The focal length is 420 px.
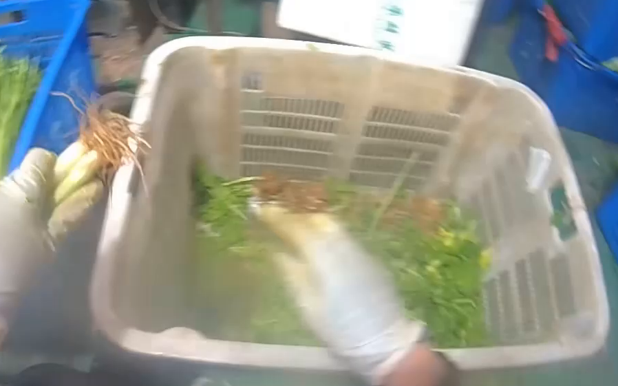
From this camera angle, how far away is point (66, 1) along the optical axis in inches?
24.65

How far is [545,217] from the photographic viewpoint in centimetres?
64.8

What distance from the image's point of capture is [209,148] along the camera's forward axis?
790 millimetres

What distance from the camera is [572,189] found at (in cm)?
59.4

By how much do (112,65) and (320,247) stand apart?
1.031 meters

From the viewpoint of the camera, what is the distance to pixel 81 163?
0.252 metres

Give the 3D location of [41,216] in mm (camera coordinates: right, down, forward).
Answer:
(-171, 12, 234)

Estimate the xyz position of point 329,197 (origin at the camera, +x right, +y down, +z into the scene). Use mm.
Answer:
(45, 10, 937)

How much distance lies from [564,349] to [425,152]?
507 millimetres

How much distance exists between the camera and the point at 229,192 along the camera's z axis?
0.870 metres

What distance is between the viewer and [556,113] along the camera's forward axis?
1.044 metres

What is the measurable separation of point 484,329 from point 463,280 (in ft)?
0.357

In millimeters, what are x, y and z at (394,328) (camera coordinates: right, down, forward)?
(64, 96, 292)

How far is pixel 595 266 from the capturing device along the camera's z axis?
51.2 centimetres

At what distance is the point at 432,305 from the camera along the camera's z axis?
0.754m
